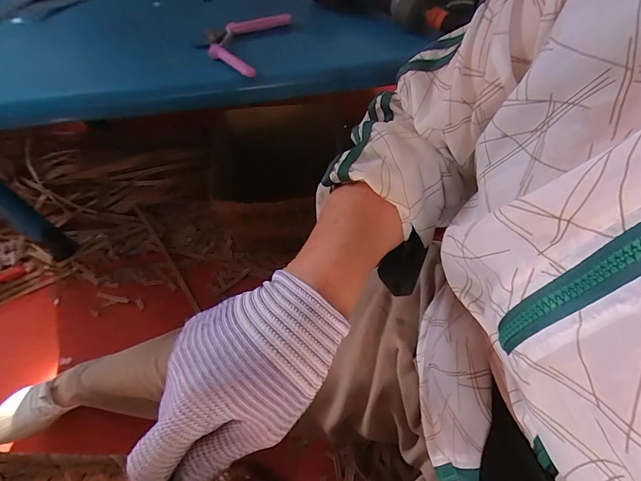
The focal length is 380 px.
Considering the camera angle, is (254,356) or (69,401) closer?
(254,356)

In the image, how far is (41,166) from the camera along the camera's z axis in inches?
41.91

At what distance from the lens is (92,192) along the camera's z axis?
3.380 feet

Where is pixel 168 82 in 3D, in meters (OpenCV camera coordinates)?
(-0.212, -0.222, 0.536)

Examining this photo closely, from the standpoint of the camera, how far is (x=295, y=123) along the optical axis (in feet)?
3.132

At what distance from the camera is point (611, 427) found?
146 millimetres

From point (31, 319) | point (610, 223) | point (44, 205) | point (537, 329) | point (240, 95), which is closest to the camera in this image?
point (610, 223)

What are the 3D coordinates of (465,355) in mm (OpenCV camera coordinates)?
(120, 95, 308)

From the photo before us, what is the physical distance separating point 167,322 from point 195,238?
0.719 feet

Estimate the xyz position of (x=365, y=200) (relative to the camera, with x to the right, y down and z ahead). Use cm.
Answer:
(3.4, -3.0, 28.1)

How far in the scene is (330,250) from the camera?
0.798 feet

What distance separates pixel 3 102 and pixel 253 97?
34.0 centimetres

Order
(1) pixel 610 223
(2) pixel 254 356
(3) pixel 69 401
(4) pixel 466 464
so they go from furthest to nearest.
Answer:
(3) pixel 69 401 > (4) pixel 466 464 > (2) pixel 254 356 > (1) pixel 610 223

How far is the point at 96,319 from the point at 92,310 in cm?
2.7

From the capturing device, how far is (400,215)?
291 mm

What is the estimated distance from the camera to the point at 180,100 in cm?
55.0

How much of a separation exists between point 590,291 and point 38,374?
108.0 cm

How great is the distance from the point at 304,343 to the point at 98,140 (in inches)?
47.25

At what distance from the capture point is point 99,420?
79.3cm

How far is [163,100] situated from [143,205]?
21.13 inches

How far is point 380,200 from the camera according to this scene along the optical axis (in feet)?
0.920

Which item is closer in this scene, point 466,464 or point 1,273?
point 466,464

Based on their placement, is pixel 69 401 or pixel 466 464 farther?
pixel 69 401
